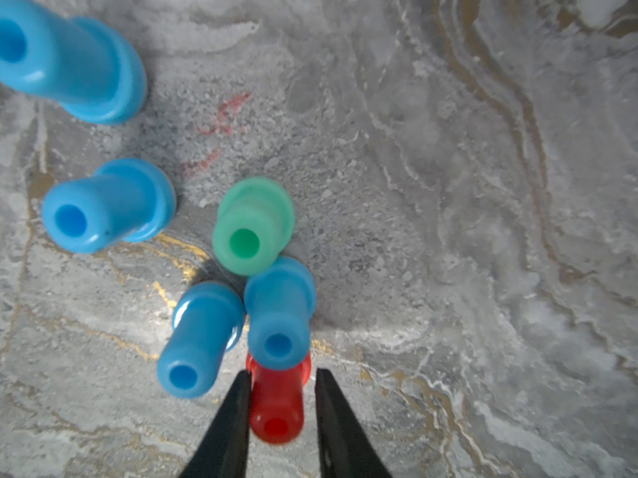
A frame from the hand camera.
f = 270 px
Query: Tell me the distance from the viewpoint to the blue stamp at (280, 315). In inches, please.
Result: 2.9 in.
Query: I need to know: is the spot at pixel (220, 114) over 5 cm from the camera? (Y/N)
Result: Y
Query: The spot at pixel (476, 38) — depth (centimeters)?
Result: The spot at pixel (476, 38) sits about 9.3 cm away.
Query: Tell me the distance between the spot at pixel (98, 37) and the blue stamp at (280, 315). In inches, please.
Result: ~3.3 in
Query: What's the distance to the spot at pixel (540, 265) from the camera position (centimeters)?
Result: About 11.9 cm.
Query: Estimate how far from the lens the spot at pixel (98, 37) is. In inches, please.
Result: 2.5 in, roughly.
